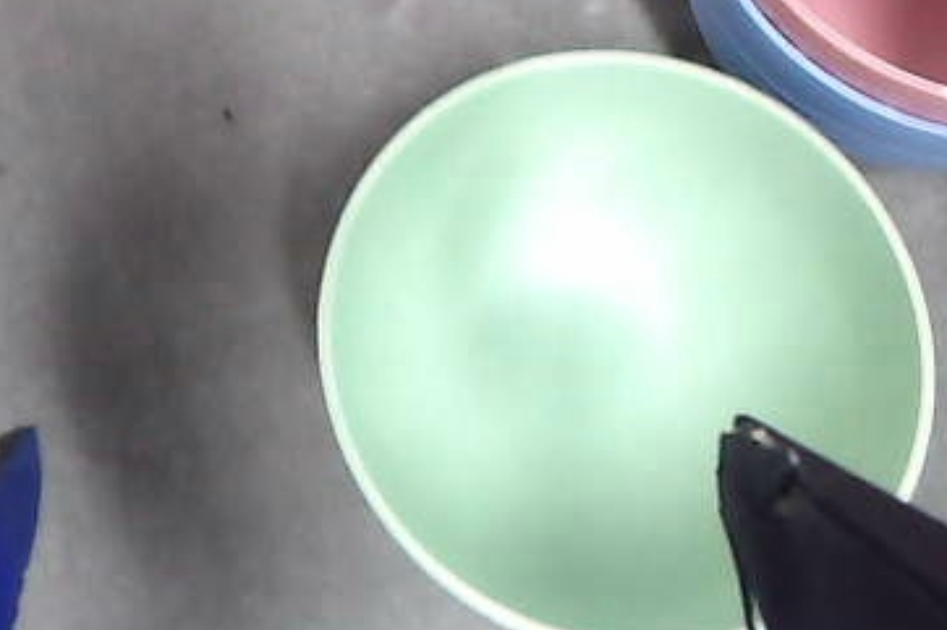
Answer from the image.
**Question:** Does forward motion of 300 mm put the gripper's fingertips on the far side of the point level with the green bowl at (605, 257)?
a) Yes
b) No
**Answer:** a

**Question:** In the camera's frame, what displacement brings the green bowl at (605, 257) to where the blue bowl at (749, 48) is? Give left/right, up/down and forward/back.
a) left by 31 mm, up by 58 mm, back by 42 mm
b) right by 31 mm, up by 58 mm, back by 42 mm
c) left by 31 mm, down by 58 mm, back by 42 mm
d) right by 31 mm, down by 58 mm, back by 42 mm
**Answer:** b

